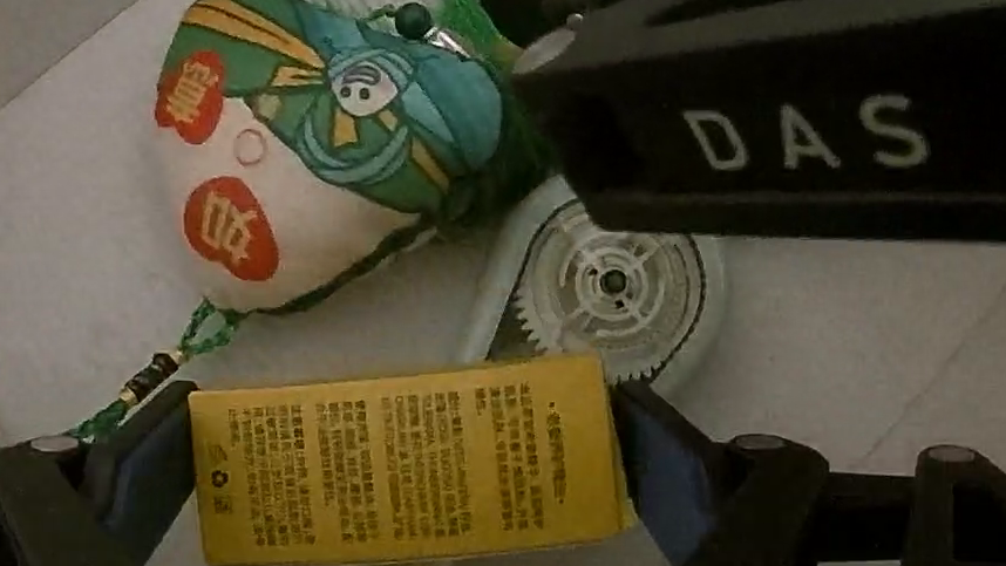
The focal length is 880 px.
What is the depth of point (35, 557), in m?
0.074
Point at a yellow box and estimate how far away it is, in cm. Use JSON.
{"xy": [484, 457], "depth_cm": 12.8}
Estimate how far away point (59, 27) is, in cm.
20.1
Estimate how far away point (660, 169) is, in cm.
7.1
